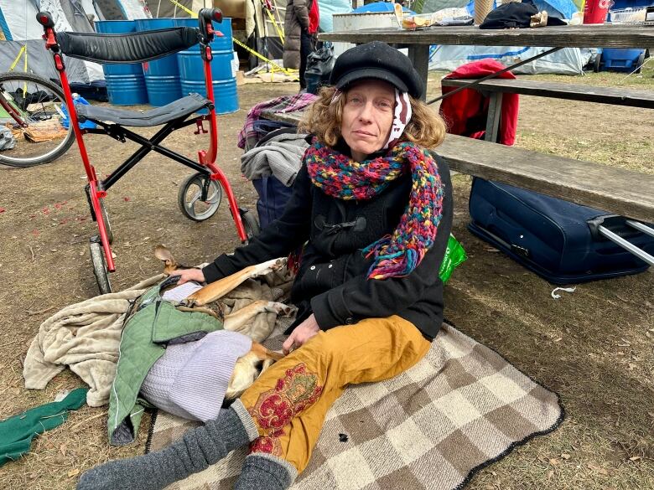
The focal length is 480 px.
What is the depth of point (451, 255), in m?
2.547
